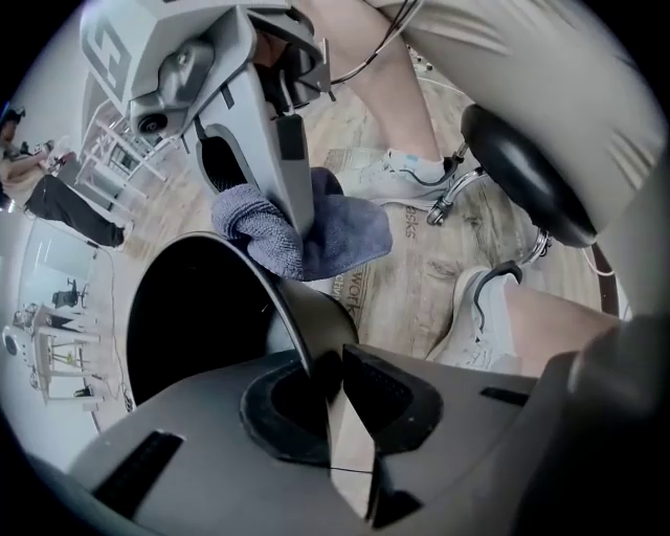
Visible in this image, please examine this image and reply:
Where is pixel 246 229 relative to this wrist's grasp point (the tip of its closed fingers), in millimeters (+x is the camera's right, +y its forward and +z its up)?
(-50, -42, 71)

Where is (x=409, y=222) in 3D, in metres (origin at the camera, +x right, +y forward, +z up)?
(0.172, 0.341, 0.106)

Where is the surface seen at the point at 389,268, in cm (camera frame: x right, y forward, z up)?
(11.2, 31.9, -0.2)

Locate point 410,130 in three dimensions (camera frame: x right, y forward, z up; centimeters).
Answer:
(13.0, 20.8, 24.0)

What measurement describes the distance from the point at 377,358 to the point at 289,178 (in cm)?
10.9

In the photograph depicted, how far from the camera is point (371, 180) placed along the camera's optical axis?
30.5 centimetres

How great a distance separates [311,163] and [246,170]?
47.6 centimetres

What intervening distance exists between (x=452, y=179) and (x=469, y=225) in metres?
0.130

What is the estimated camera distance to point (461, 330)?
0.198 m

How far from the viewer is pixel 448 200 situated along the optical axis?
0.275 meters

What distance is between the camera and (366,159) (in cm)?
42.3

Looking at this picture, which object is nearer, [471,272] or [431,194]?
[471,272]

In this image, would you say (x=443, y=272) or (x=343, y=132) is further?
(x=343, y=132)

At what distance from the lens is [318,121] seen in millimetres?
543

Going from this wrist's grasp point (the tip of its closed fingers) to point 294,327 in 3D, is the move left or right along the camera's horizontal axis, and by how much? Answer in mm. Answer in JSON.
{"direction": "left", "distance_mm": 29}

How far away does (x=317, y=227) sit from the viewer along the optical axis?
0.358ft

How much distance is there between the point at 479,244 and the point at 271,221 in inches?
17.21

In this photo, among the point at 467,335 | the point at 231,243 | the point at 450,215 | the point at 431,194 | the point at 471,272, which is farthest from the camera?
the point at 450,215

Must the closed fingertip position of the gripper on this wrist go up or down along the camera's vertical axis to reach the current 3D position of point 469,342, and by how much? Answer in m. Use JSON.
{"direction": "down", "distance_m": 0.055}

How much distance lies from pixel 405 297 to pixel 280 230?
0.954 feet

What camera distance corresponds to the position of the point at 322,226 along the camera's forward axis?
10.9 cm

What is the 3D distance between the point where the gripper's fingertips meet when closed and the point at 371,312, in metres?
0.203

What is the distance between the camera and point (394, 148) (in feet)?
0.824

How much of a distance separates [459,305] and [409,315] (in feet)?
0.311

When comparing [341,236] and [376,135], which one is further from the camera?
[376,135]

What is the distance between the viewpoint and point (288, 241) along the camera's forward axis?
73 millimetres

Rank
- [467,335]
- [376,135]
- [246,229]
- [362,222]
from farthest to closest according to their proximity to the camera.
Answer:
[376,135], [467,335], [362,222], [246,229]
